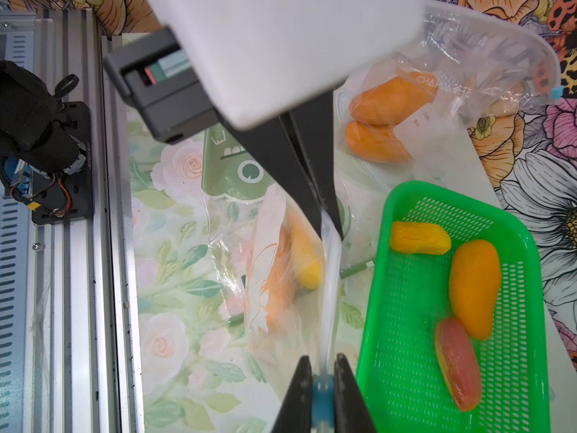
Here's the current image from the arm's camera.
Where do I need to move, side to side and up and down, to be pointing at the green basket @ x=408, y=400?
0.133 metres to the right; 0.303 metres down.
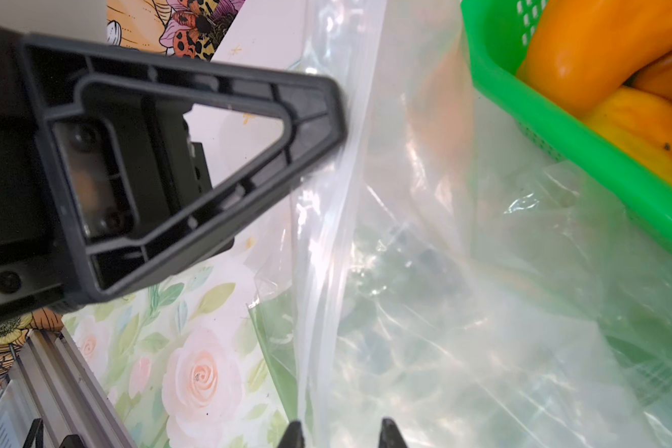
Where do I need to move, side to side and up and down, to be pointing at the green perforated basket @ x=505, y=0?
0.108 metres to the right; 0.119 metres up.
